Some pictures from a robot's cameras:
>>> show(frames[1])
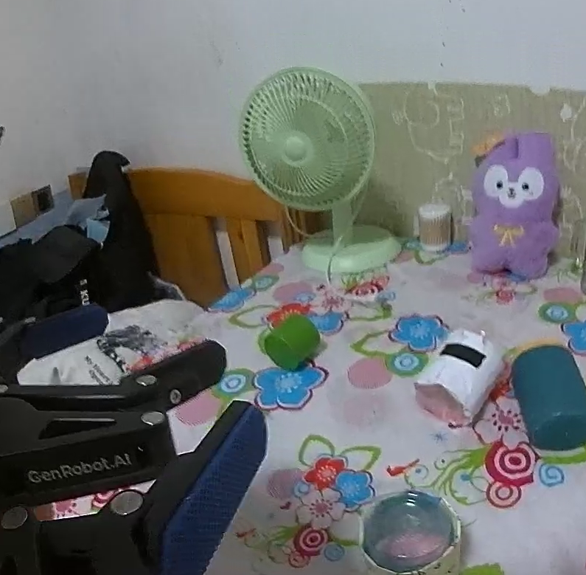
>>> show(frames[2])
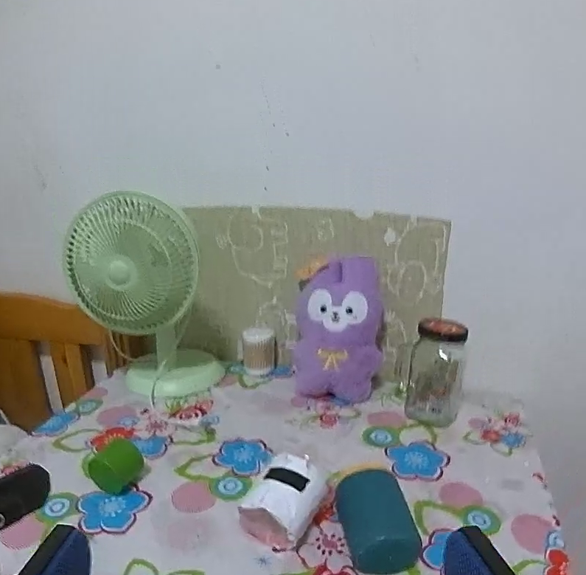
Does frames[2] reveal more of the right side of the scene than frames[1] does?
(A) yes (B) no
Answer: A
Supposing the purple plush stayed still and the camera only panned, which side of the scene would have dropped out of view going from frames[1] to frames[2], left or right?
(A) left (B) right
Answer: A
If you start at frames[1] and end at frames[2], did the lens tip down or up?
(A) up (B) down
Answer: A
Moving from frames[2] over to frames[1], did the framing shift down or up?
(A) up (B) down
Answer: B
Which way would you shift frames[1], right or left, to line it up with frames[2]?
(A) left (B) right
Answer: A
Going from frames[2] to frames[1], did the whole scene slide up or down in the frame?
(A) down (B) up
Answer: B
